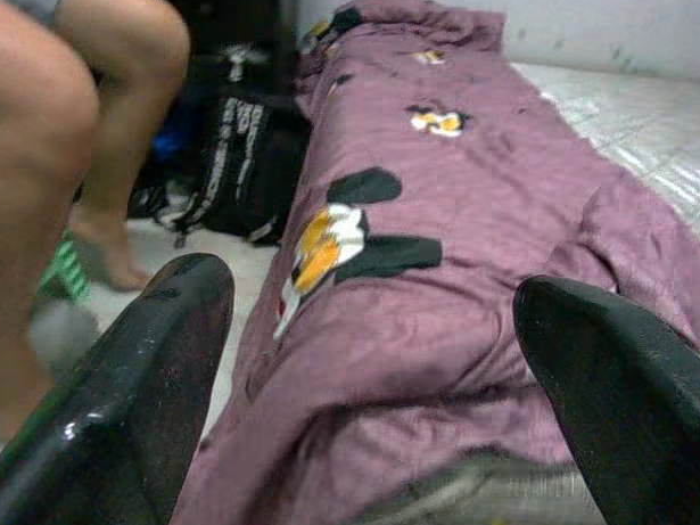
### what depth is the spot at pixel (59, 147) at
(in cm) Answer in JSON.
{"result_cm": 46}

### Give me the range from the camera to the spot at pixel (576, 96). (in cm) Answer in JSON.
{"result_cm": 117}

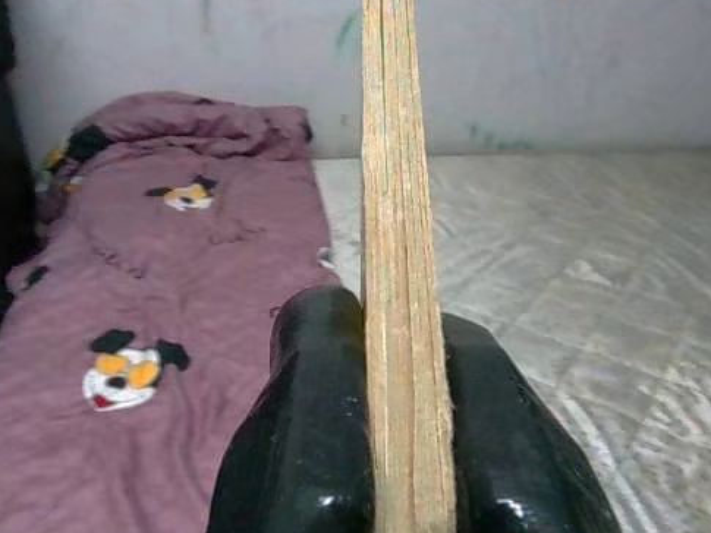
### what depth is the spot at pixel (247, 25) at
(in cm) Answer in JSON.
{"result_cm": 122}

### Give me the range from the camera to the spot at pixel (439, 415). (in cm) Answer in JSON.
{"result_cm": 7}

